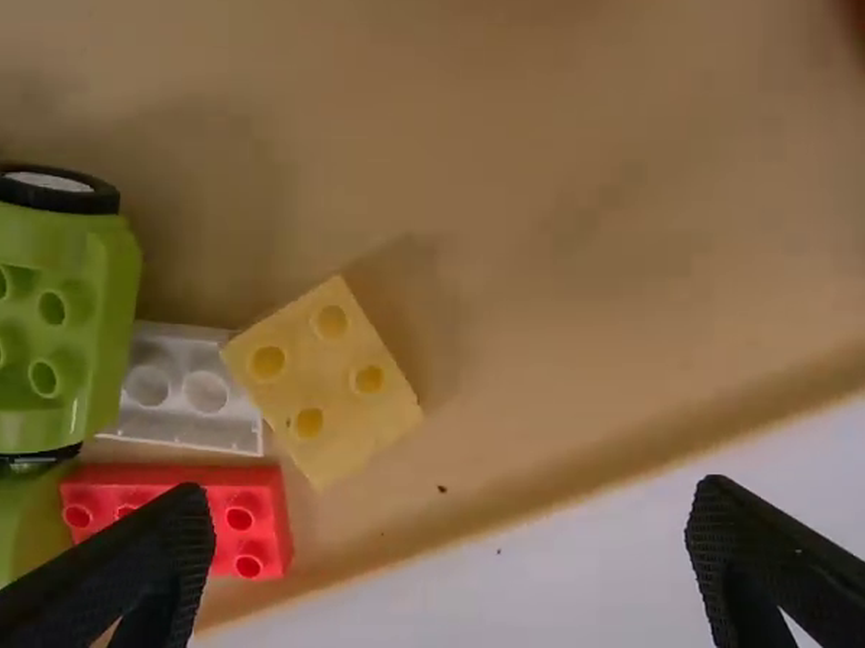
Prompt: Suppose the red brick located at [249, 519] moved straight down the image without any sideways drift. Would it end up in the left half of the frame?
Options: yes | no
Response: yes

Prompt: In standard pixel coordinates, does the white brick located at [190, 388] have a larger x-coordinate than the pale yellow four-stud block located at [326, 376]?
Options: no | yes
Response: no

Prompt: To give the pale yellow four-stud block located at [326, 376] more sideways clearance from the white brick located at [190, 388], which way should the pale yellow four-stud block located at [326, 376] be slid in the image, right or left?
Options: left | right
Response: right

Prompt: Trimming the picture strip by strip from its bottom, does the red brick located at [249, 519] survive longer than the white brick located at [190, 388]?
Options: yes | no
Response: no

